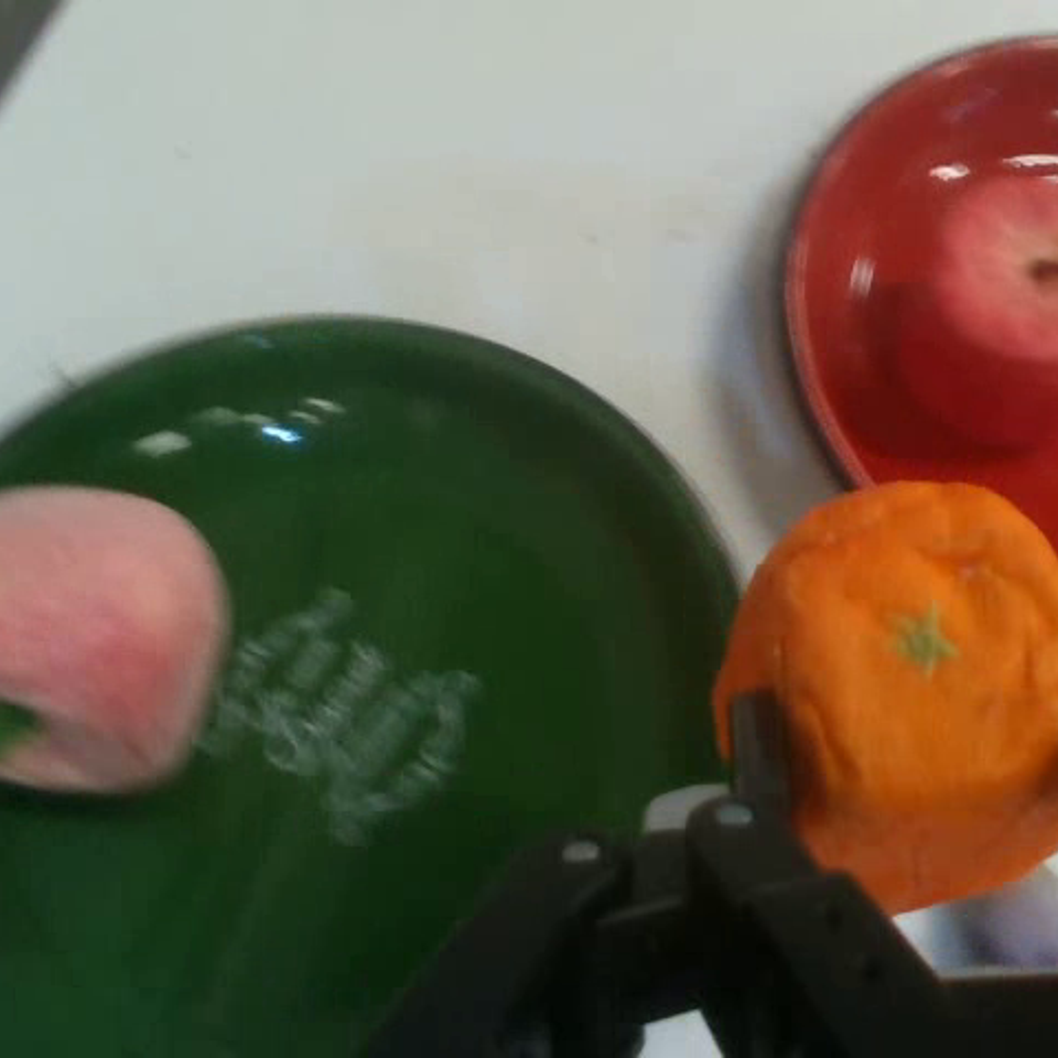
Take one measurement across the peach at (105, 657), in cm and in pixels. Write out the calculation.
Physical size ≈ 7.1 cm
Edge pixels: (105, 492), (105, 792)
Size in the image = 792 − 492 = 300 px
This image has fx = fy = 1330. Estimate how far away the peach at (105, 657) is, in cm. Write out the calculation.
Depth = focal length × physical size ÷ size in the image = 1330 × 7.1 ÷ 300 = 31.5 cm
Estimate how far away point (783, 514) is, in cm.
39.9
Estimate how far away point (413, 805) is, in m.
0.343
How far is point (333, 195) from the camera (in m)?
0.426
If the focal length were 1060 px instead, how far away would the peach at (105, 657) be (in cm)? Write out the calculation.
Depth = focal length × physical size ÷ size in the image = 1060 × 7.1 ÷ 300 = 25.1 cm
